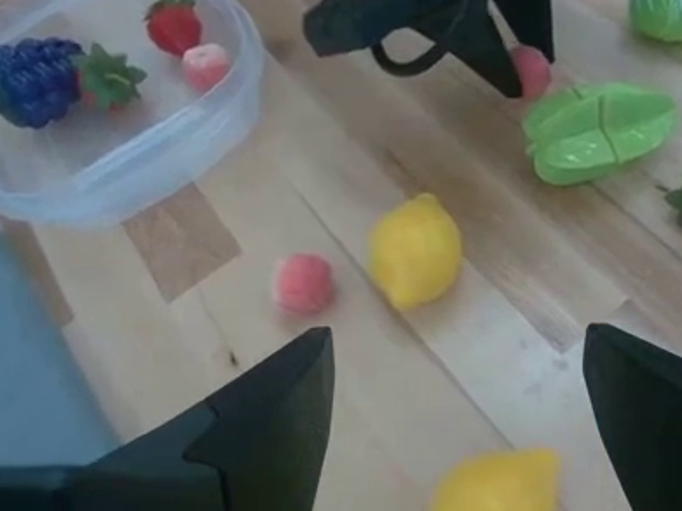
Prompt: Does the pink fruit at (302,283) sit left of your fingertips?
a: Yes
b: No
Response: a

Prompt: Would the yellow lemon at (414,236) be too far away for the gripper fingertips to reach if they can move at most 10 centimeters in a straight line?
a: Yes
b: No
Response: a

